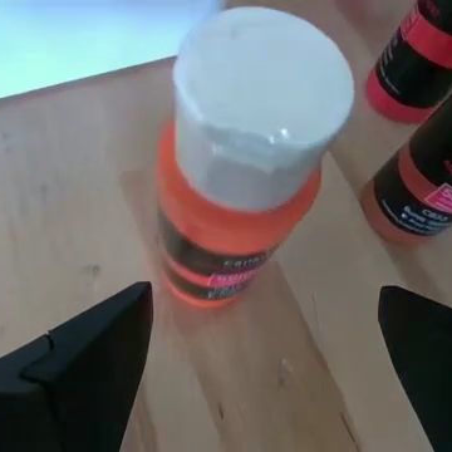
how far left-right is the cap at (261,68) relative to the hand
Answer:
0.6 cm to the left, more or less.
How far up or down in the gripper frame must the TCP shift to be aligned with the cap at (261,68)?
Answer:
Moving 5.7 cm up aligns it.
